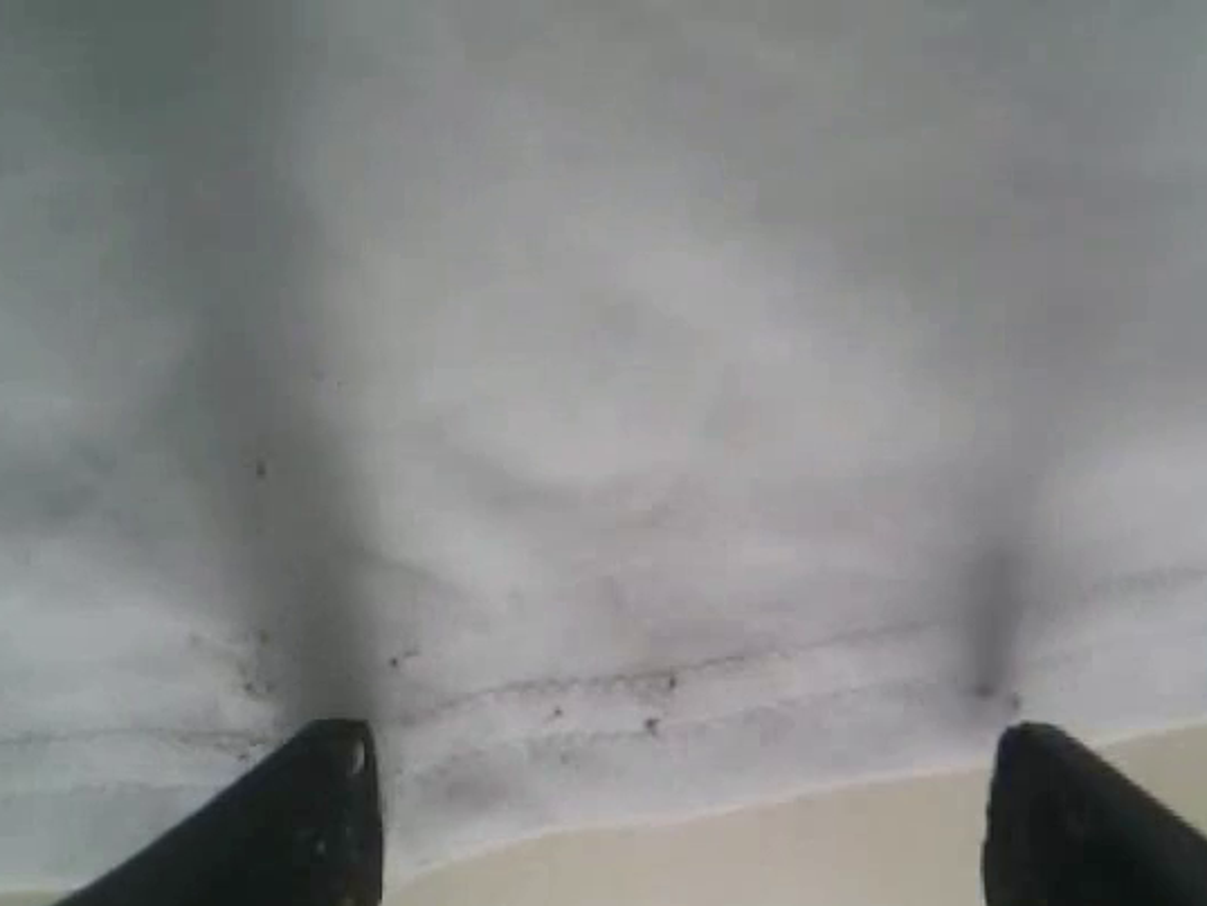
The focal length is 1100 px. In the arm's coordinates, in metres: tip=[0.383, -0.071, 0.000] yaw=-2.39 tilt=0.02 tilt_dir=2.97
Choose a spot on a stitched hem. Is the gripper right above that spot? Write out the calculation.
Stitched hem: pixel (646, 720)
Where the gripper would land: (676, 694)
Offset right in the image ≈ -0.003 m
Offset up in the image ≈ -0.004 m
Image right, in the arm's axes = (cos(yaw), sin(yaw)) = (cos(-2.39), sin(-2.39)) = (-0.731, -0.683)
Image up, in the arm's axes = (-sin(yaw), cos(yaw)) = (0.683, -0.731)
Move = offset right · image right + offset up · image up = -0.003 · (-0.731, -0.683) + (-0.004) · (0.683, -0.731) = (-0.001, 0.005) m
Goal = tip + move = (0.383, -0.071) + (-0.001, 0.005) = (0.382, -0.066) m
Length of the move = √((-0.001)² + 0.005²) = 0.005 m
Lined up (within 0.02 m)? 0.005 < 0.02, so yes
